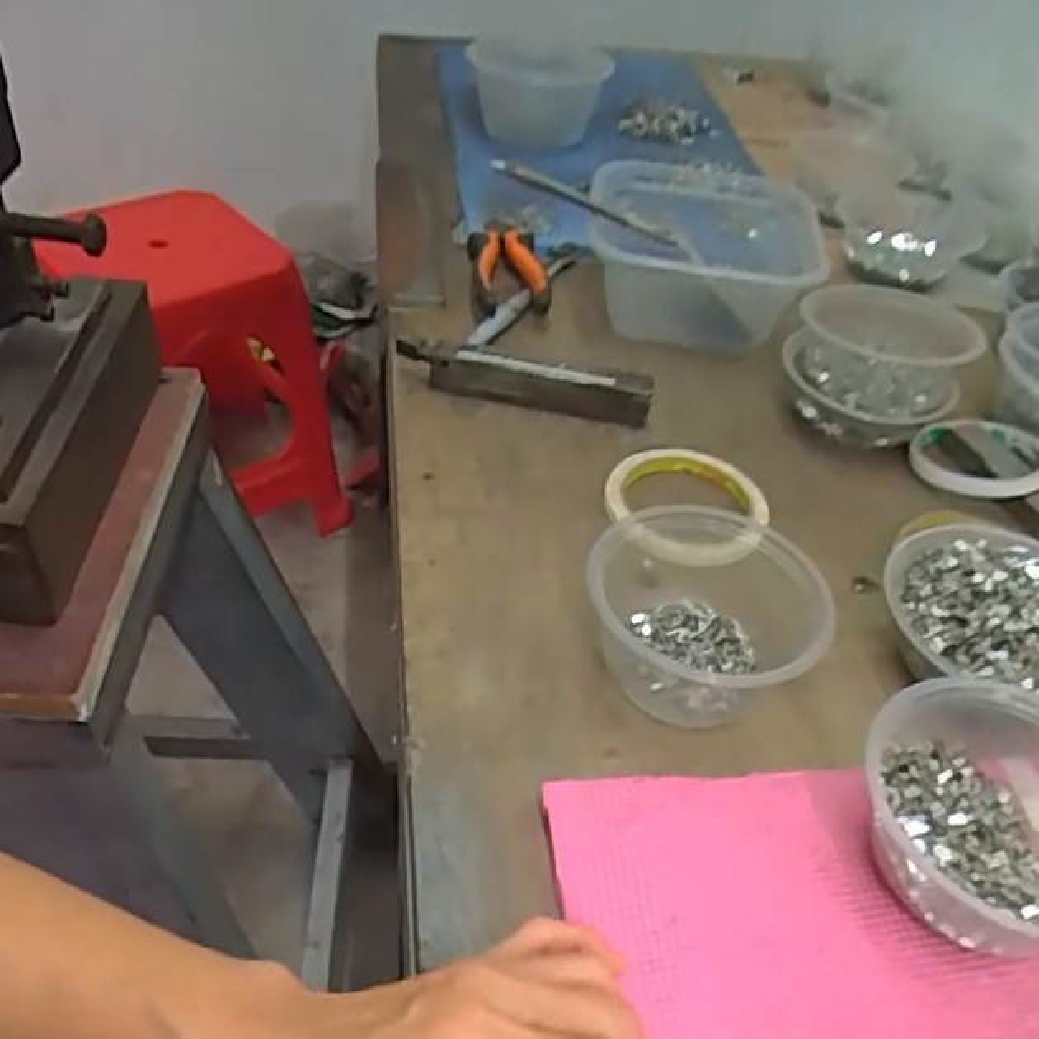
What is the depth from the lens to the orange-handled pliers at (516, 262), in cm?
75.2
